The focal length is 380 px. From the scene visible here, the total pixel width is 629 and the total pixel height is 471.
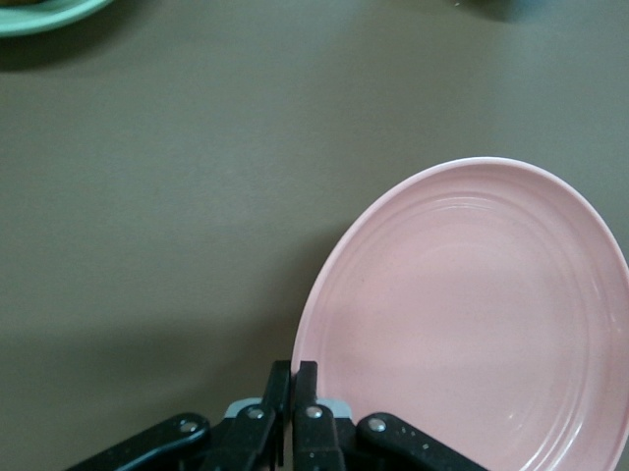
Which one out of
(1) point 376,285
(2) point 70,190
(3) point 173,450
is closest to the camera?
(3) point 173,450

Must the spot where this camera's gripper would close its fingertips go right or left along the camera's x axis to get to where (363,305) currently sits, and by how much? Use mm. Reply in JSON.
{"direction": "right", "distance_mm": 32}

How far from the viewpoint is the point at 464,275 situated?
7.64 inches

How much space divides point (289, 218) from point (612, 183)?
0.282 meters

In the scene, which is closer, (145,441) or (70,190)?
(145,441)

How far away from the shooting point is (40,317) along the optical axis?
0.634 ft

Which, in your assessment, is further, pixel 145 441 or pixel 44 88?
pixel 44 88

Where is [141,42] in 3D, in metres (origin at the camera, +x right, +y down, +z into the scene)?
(-0.100, -0.112, 0.214)

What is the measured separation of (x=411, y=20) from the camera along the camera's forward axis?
0.268 m

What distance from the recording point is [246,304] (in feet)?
0.735

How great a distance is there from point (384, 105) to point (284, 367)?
0.613 feet

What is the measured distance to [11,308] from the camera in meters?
0.190

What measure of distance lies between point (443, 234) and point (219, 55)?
0.167 meters

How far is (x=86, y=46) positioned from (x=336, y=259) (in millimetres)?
180

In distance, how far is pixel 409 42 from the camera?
0.875 feet

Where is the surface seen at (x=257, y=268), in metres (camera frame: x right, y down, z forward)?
(-0.035, 0.017, 0.227)

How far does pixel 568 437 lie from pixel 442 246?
12.7cm

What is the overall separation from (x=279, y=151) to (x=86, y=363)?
159 millimetres

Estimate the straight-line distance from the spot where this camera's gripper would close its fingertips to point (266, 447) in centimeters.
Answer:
5.7

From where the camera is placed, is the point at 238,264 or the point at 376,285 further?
the point at 238,264

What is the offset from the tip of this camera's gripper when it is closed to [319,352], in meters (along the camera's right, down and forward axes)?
(0.011, -0.012, 0.004)

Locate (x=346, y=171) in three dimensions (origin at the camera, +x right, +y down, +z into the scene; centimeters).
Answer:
(1.9, -4.5, 24.8)

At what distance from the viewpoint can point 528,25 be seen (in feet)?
0.985

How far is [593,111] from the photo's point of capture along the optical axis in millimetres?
316

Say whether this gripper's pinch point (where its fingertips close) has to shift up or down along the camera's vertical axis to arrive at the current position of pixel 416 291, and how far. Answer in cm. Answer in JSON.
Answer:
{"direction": "up", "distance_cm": 3.7}

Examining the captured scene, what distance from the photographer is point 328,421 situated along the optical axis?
113 millimetres

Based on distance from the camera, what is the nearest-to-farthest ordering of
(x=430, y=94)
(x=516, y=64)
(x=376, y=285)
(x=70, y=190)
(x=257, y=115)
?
(x=376, y=285)
(x=70, y=190)
(x=257, y=115)
(x=430, y=94)
(x=516, y=64)
